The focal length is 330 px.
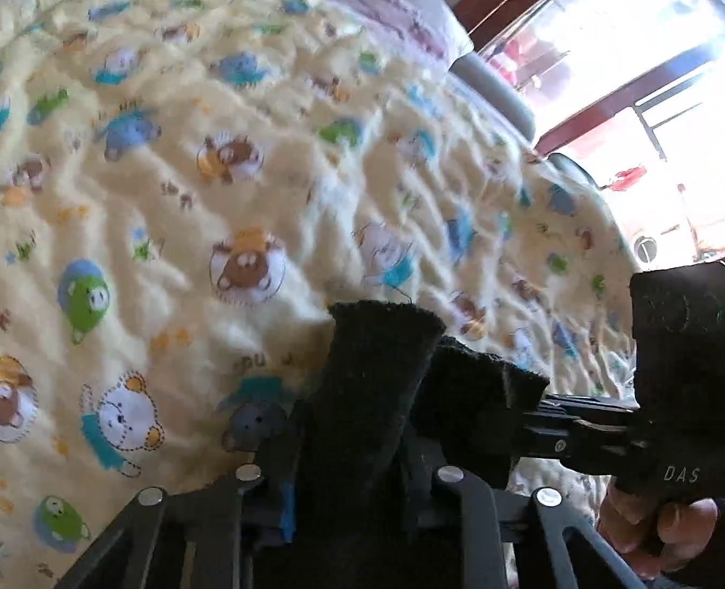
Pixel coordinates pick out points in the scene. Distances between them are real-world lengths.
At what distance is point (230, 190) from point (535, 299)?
0.210 meters

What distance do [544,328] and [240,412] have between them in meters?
0.210

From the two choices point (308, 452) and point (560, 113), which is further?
point (560, 113)

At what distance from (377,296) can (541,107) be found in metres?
2.621

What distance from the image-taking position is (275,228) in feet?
0.429

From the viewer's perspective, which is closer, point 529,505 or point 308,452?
point 529,505

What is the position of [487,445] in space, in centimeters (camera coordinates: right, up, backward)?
(4.8, -5.6, -10.9)

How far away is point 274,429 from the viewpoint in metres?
0.115

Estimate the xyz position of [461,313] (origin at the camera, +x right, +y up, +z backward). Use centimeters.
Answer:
(5.5, -1.0, -17.9)

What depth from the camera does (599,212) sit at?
0.260m

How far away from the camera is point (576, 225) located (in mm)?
257

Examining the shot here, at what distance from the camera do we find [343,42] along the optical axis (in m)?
0.205

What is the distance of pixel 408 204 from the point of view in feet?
0.565

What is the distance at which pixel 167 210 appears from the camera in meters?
0.112

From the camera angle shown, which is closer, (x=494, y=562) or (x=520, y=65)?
(x=494, y=562)

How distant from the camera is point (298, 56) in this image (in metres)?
0.175

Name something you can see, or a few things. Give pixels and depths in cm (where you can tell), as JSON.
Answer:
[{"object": "bright window", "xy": [688, 125]}, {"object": "yellow bear-print quilt", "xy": [194, 191], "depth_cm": 11.9}]

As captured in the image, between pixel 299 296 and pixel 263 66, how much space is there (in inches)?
5.74
